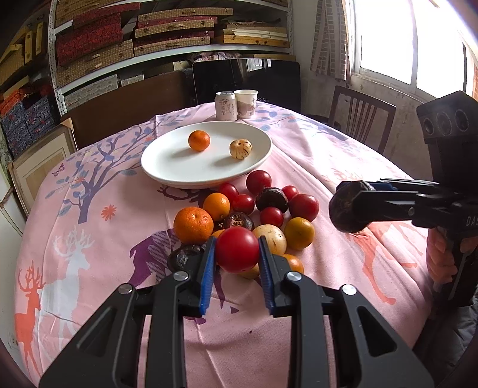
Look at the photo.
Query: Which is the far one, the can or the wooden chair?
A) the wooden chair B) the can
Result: A) the wooden chair
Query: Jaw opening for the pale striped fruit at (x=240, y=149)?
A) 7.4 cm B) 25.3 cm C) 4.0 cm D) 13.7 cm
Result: C) 4.0 cm
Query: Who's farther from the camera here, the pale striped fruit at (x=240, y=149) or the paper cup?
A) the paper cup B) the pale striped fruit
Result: A) the paper cup
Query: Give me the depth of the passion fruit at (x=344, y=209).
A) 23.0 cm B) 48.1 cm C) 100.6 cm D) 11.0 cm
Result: D) 11.0 cm
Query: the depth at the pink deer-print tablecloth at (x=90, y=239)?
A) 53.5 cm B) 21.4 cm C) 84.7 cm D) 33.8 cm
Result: B) 21.4 cm
